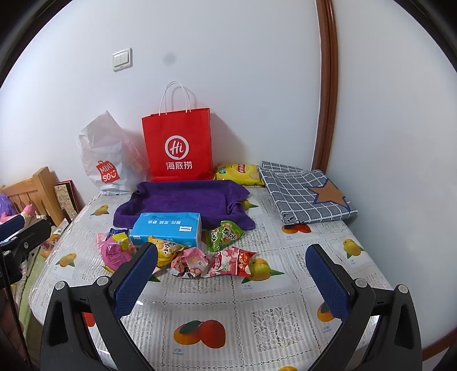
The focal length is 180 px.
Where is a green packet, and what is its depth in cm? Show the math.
Position in the image: (219, 237)
Edges: (207, 244), (237, 225)
Size in pixels = √((237 - 207)² + (244 - 225)²) = 36 px
Actual size ≈ 8.1 cm
Distance from the camera = focal length × actual size / size in pixels = 180 × 8.1 / 36 = 40.5 cm
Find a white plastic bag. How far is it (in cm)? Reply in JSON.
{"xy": [113, 164], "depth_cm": 51.3}
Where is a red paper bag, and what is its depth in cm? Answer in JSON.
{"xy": [178, 137], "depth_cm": 53.4}
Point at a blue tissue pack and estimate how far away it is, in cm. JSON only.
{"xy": [181, 228], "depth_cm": 35.5}
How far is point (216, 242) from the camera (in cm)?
37.1
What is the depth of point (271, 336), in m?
0.207
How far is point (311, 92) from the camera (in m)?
0.570
